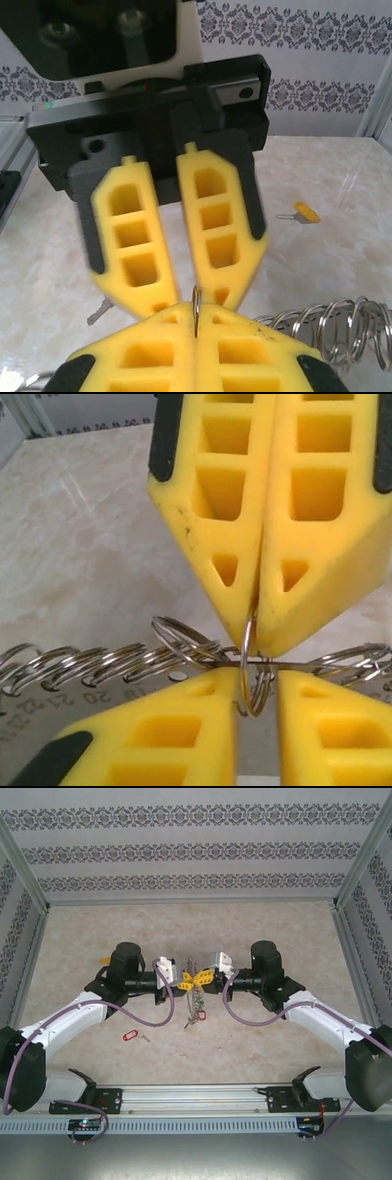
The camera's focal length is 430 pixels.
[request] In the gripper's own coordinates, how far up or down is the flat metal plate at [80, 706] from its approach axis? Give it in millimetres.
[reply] down: 26 millimeters
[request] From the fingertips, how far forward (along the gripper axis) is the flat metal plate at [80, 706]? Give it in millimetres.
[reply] about 19 millimeters
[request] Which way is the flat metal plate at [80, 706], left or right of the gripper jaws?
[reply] left
